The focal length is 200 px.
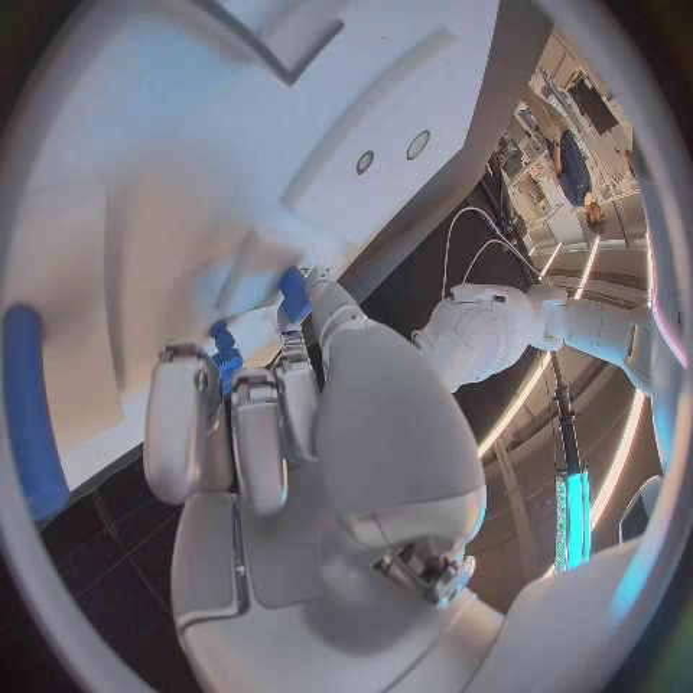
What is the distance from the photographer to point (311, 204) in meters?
0.091

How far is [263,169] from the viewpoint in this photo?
0.063 m

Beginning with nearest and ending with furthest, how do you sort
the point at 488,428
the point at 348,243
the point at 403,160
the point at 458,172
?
the point at 403,160
the point at 348,243
the point at 458,172
the point at 488,428

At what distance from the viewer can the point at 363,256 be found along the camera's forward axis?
0.255 metres

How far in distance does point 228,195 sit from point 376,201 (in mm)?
114

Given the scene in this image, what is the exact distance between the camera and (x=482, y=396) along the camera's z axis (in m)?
0.953

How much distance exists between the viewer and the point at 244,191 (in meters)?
0.065

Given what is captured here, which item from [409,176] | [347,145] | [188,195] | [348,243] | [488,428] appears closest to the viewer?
[188,195]

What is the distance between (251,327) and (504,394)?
4.572 feet

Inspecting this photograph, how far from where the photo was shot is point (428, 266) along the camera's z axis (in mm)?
609

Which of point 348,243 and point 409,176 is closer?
point 409,176

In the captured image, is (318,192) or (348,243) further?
(348,243)

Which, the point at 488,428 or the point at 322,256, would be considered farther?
the point at 488,428

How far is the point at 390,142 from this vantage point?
0.086 metres

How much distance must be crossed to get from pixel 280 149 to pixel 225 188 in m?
0.025

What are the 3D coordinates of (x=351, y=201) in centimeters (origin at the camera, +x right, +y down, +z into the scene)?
(0.8, -7.5, 11.4)

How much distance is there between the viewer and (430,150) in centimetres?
12.0

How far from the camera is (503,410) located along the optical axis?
968 millimetres

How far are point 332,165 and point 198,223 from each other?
0.064 m

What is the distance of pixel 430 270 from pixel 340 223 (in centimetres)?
59.5

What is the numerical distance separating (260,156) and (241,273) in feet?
0.178

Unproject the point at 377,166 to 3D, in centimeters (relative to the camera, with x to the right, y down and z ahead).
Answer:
(2.3, -8.8, 9.9)

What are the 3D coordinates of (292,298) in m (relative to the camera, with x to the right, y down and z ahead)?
(-0.032, -0.026, 0.126)
